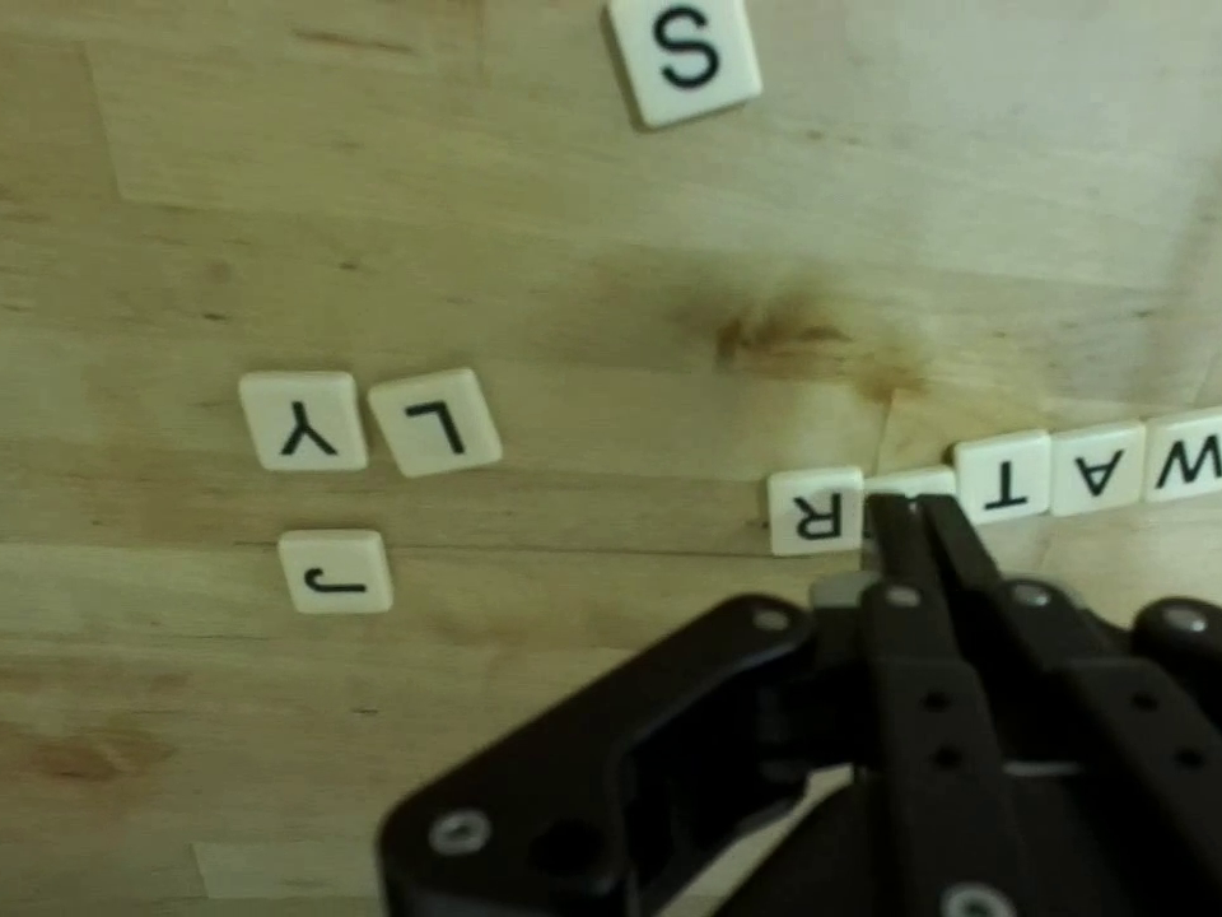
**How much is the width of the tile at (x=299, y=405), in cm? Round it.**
Approximately 2 cm

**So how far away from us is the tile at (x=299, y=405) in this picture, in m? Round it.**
Approximately 0.16 m

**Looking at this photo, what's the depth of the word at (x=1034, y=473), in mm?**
Approximately 185 mm

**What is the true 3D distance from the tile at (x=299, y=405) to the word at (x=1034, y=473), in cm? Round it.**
Approximately 14 cm

